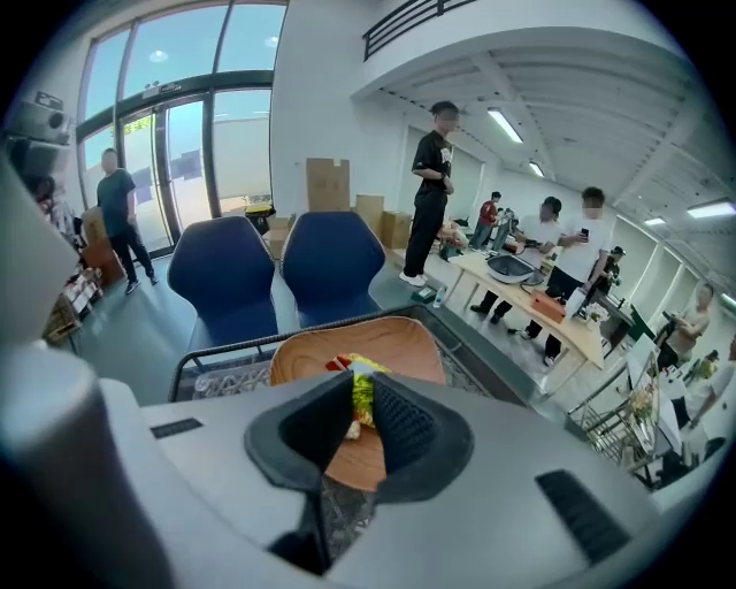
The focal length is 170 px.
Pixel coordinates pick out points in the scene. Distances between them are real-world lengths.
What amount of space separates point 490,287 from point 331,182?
8.430 feet

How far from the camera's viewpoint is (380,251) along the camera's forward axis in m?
0.774

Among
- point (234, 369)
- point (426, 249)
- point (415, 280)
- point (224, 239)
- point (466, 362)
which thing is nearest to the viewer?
point (234, 369)

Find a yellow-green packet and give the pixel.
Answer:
(359,396)

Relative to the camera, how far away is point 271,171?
2121 mm

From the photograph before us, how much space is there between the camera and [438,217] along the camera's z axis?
140.1 centimetres

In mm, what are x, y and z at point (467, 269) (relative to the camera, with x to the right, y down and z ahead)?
(830, -179, 1312)

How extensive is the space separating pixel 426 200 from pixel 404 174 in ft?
8.179

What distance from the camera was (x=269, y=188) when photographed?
2424mm

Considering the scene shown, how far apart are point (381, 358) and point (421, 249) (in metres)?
1.499

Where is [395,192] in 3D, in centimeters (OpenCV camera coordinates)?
(58.6, -205.7, 330.9)

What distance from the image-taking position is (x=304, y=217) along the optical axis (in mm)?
623

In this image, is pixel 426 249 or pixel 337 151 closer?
pixel 426 249

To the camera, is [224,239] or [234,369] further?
[224,239]

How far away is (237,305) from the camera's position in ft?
2.204

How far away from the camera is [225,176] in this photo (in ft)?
6.526

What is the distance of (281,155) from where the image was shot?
2044 mm

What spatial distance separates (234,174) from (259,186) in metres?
0.470
